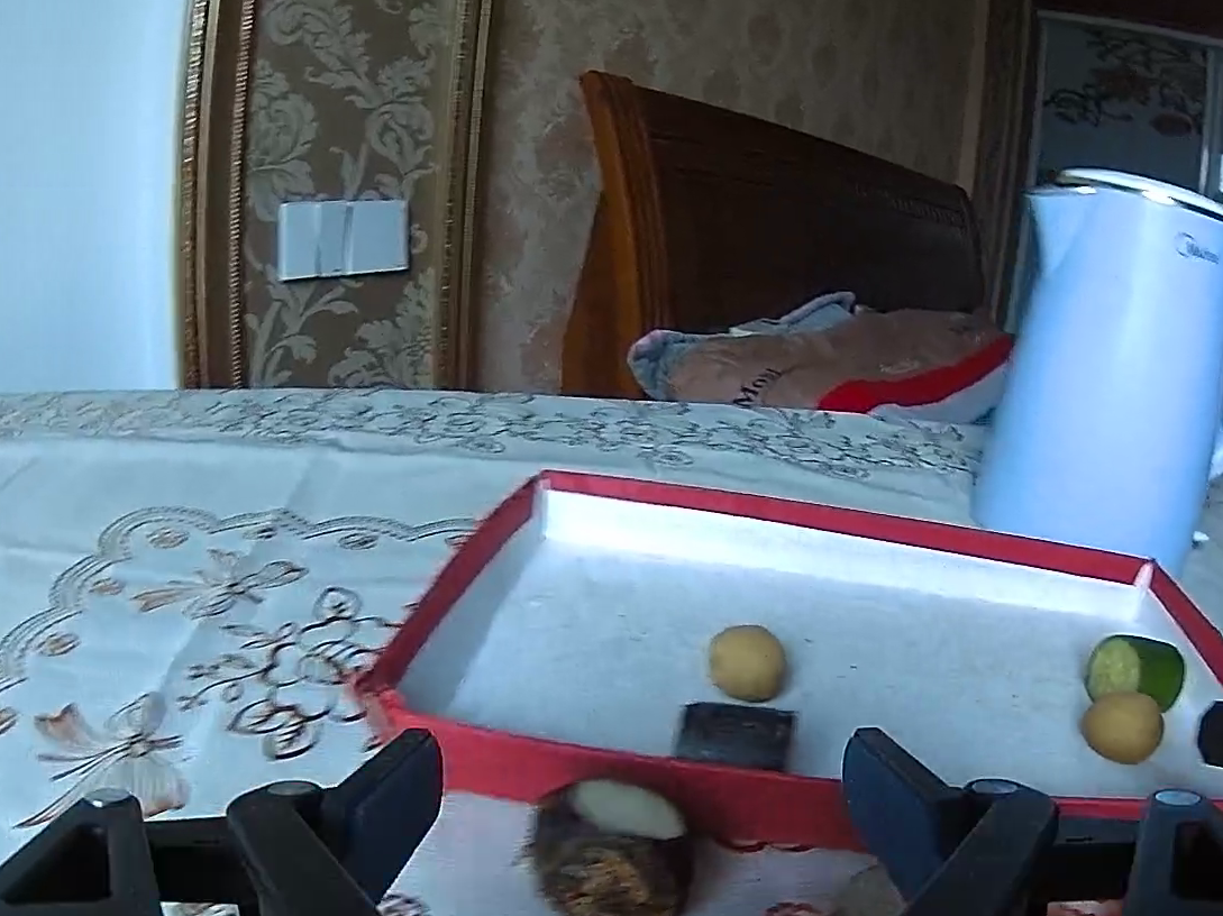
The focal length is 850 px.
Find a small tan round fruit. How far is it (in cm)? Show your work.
Pixel: (749, 668)
Edges: (709, 663), (786, 663)
Apparent size = 786 - 709 = 77 px
Real size ≈ 2.8 cm
Distance = focal length · real size / apparent size = 850 · 2.8 / 77 = 30.9 cm
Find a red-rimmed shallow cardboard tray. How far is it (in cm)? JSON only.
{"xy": [555, 653], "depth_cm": 31.7}
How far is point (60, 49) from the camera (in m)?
0.588
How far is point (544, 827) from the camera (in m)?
0.193
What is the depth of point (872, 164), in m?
1.875
